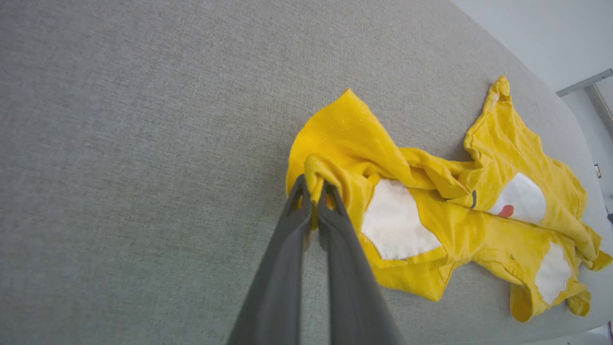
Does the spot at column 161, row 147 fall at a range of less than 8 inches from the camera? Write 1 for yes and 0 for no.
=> 1
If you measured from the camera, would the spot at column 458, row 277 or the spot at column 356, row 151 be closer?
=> the spot at column 356, row 151
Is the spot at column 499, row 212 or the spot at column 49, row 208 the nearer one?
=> the spot at column 49, row 208
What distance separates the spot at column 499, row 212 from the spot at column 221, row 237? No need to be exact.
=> 10 inches
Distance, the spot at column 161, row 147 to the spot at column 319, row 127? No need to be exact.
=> 4 inches
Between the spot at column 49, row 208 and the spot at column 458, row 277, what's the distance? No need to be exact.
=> 12 inches
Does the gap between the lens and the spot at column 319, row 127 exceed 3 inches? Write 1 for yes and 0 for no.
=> 1
